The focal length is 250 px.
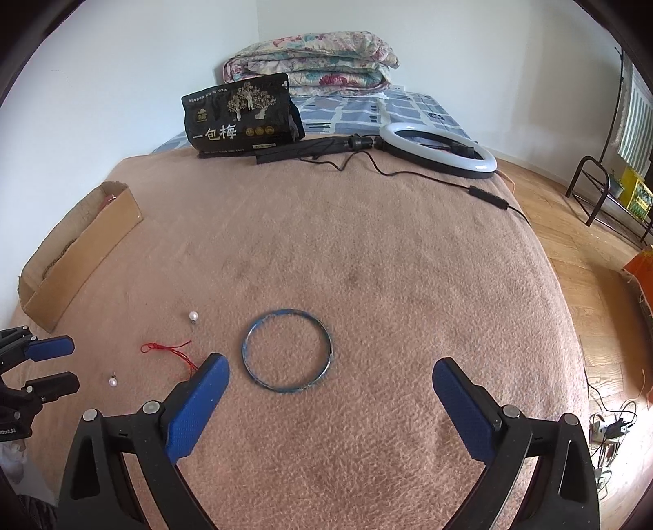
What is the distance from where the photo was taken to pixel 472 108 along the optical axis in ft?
3.507

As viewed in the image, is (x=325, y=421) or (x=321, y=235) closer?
(x=325, y=421)

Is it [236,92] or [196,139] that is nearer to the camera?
[236,92]

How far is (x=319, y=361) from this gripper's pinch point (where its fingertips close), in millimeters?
59

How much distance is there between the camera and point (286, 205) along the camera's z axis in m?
0.307

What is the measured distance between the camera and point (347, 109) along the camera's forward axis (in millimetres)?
698

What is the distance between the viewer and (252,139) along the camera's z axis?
38.9cm

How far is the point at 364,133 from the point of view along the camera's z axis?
51.4cm

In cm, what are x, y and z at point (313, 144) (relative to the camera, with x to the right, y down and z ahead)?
(-2.5, -24.1, 38.7)

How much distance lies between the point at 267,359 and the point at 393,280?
132 mm

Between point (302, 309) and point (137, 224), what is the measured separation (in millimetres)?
322

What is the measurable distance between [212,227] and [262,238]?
0.253ft

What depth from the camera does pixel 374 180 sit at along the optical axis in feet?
1.130

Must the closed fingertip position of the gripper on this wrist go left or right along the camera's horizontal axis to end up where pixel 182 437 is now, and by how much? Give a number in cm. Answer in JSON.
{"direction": "left", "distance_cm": 4.9}

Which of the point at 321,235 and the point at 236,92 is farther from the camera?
the point at 236,92

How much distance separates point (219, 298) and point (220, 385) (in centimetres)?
13.7

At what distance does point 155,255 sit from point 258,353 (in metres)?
0.200

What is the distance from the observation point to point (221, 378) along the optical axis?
0.100 metres

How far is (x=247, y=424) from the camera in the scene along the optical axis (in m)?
0.154

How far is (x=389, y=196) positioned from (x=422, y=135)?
326mm

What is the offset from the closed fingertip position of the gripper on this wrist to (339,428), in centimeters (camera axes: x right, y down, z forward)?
(0.6, 6.3, 2.3)

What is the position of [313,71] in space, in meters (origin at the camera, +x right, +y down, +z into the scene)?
(-0.064, -0.895, 0.780)

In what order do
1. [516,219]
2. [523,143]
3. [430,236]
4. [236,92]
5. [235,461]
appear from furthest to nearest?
[523,143]
[236,92]
[516,219]
[430,236]
[235,461]

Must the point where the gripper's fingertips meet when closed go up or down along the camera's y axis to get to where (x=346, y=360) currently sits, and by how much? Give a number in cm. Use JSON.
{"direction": "down", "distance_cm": 2.2}

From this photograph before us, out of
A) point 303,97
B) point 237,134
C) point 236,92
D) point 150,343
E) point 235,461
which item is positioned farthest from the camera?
point 303,97

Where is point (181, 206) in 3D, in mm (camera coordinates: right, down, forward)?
(-224, -117, 325)

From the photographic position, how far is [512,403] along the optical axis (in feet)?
0.488
